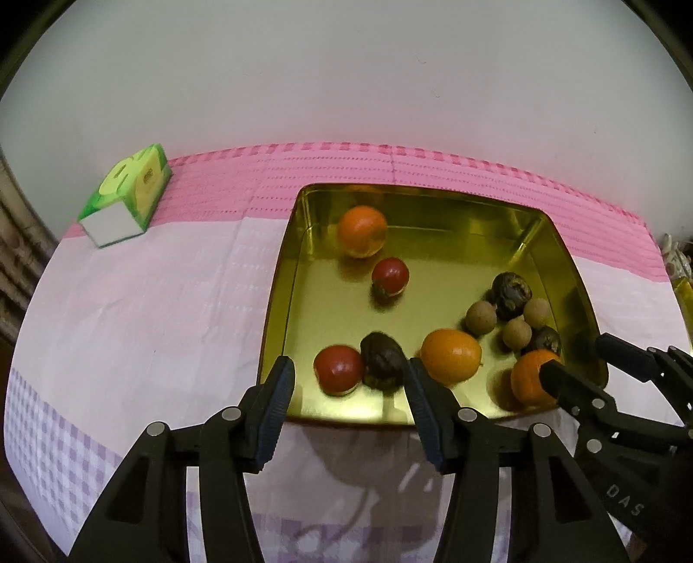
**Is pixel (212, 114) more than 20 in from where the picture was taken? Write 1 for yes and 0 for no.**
0

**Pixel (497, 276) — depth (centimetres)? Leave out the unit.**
19.3

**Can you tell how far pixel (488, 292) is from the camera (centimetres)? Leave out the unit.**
20.5

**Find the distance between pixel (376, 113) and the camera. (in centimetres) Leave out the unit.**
28.6

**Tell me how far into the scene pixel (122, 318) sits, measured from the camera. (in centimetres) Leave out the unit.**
18.8

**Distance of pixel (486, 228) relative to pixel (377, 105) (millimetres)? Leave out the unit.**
205

